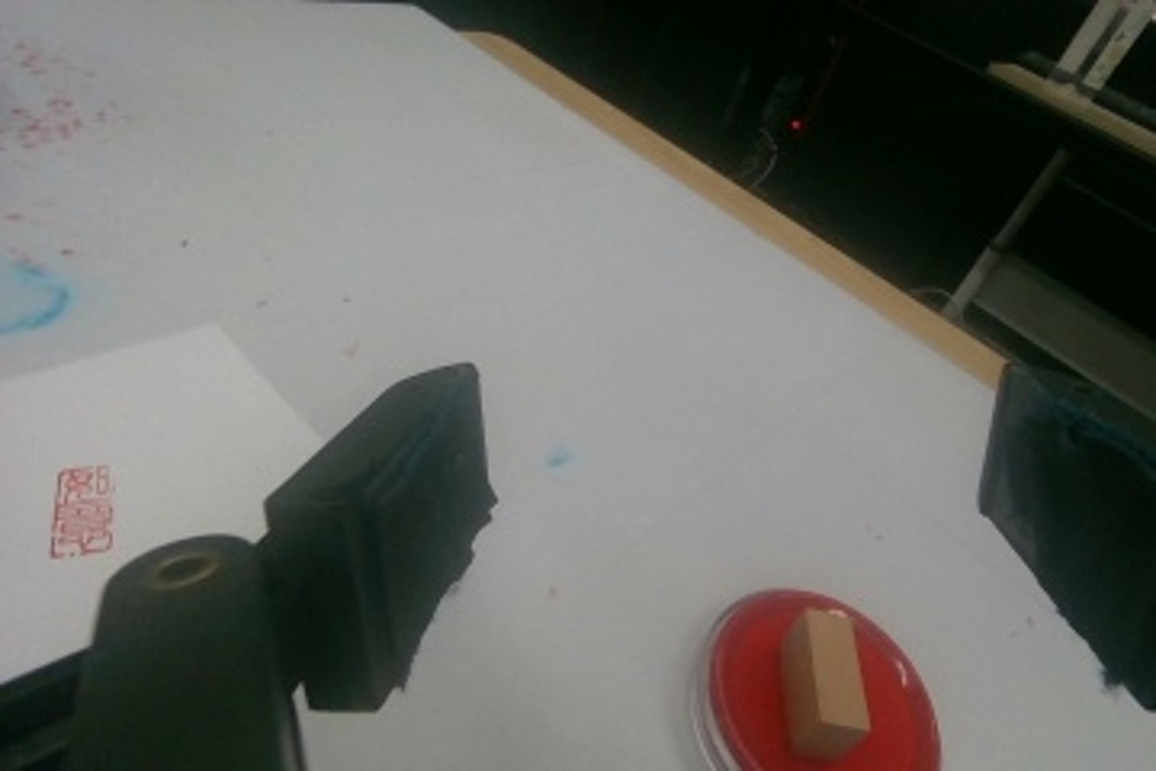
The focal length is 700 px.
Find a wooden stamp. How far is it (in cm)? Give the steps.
Location: (823, 682)
Edges: (784, 688), (861, 680)
Apparent span = √((861 − 784)² + (688 − 680)²) = 77 px
True span ≈ 2.3 cm
Distance from the camera = focal length × true span / apparent span = 700 × 2.3 / 77 = 20.9 cm
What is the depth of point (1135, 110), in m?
1.16
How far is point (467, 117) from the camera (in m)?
0.48
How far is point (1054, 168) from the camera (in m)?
1.41
